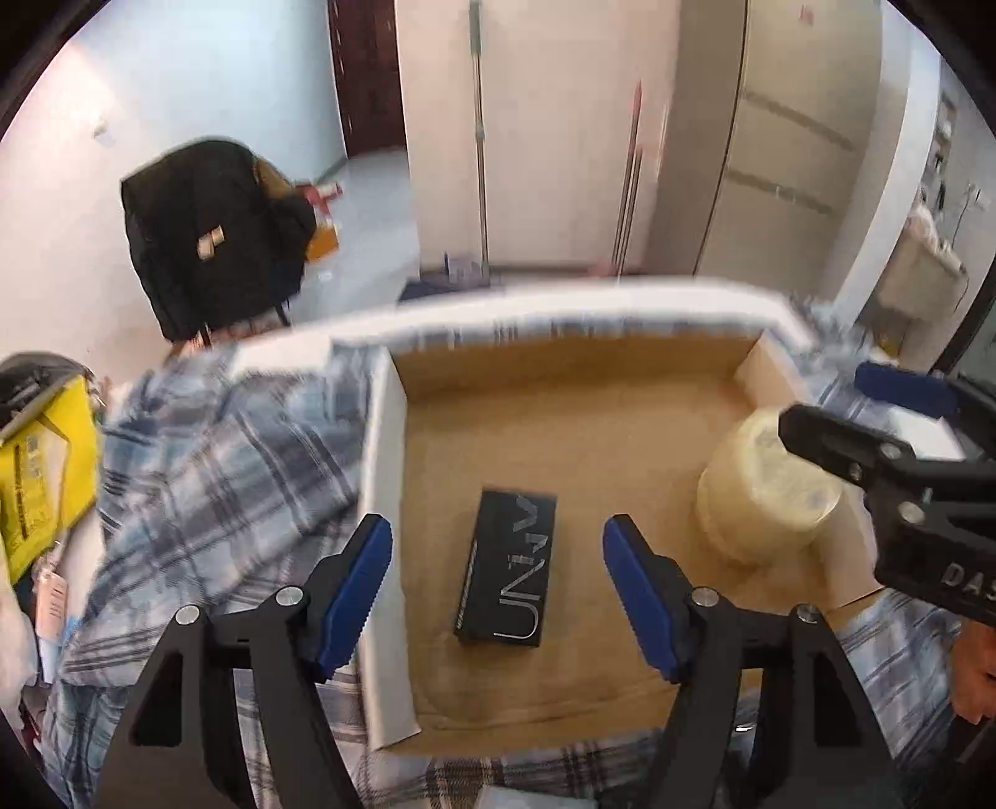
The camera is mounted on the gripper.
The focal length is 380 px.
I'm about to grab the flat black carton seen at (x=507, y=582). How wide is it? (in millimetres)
34 mm
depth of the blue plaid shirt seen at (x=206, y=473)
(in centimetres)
17.9 cm
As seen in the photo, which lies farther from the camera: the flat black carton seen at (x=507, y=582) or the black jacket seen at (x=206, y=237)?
the black jacket
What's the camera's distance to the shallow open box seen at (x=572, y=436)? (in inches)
8.2 in
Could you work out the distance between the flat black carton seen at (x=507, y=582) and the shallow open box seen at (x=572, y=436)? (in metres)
0.093 m
